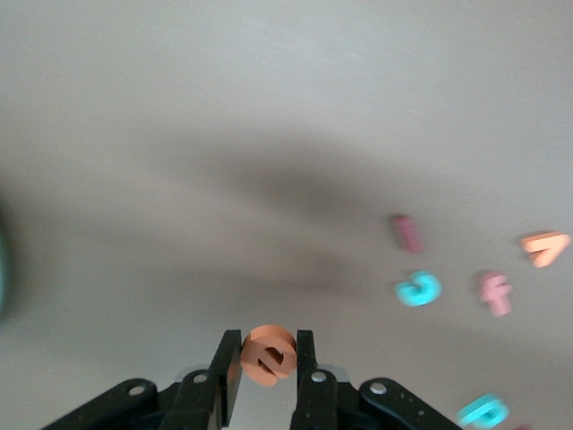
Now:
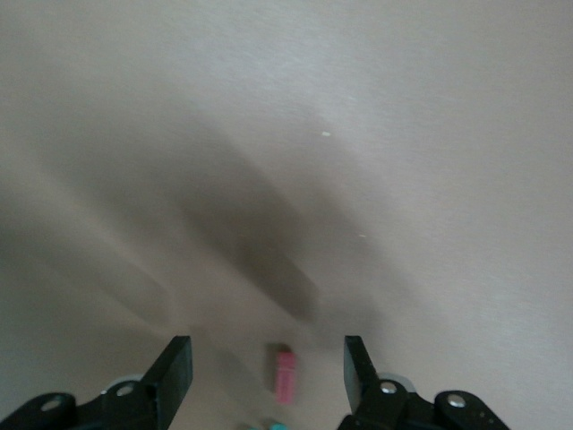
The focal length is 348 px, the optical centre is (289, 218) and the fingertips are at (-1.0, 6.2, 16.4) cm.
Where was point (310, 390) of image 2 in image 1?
[433, 235]
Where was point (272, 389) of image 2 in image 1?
[405, 246]
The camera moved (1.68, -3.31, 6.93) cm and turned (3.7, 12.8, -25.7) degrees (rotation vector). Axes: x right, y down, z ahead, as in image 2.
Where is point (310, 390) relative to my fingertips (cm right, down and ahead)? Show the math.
Same point in image 1: (433, 235)
Lens distortion: small
Without the rotation = (433, 235) rotated by (-3.7, -12.8, 25.7) degrees = (327, 297)
Shift in y = 297 − 390 = -93 px
Pixels from centre = 297 − 218 = 79 px
Depth = (focal length × move down − pixels from centre × move ahead) ÷ shift = (348 × (-3.31) − 79 × 6.93) ÷ (-93) = (-1151.88 − 547.47) ÷ (-93) = -1699.35 ÷ (-93) = 18.3 cm
Right of the camera = (x − centre x) × depth ÷ focal length = (310 − 289) × 18.3 ÷ 348 = 1.1 cm
Down from the camera = (y − centre y) × depth ÷ focal length = (390 − 218) × 18.3 ÷ 348 = 9.0 cm
Offset = (right, down, depth) − fingertips = (1.1, 9.0, 18.3) − (-1.0, 6.2, 16.4) = (2.1, 2.8, 1.9) cm
Between the fingers? no
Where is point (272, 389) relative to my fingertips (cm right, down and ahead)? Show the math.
Same point in image 1: (405, 246)
Lens distortion: small
Without the rotation = (405, 246) rotated by (-3.7, -12.8, 25.7) degrees = (299, 296)
Shift in y = 296 − 389 = -93 px
Pixels from centre = 296 − 218 = 78 px
Depth = (focal length × move down − pixels from centre × move ahead) ÷ shift = (348 × (-3.31) − 78 × 6.93) ÷ (-93) = (-1151.88 − 540.54) ÷ (-93) = -1692.42 ÷ (-93) = 18.2 cm
Right of the camera = (x − centre x) × depth ÷ focal length = (272 − 289) × 18.2 ÷ 348 = -0.9 cm
Down from the camera = (y − centre y) × depth ÷ focal length = (389 − 218) × 18.2 ÷ 348 = 8.9 cm
Offset = (right, down, depth) − fingertips = (-0.9, 8.9, 18.2) − (-1.0, 6.2, 16.4) = (0.1, 2.7, 1.8) cm
Between the fingers? no
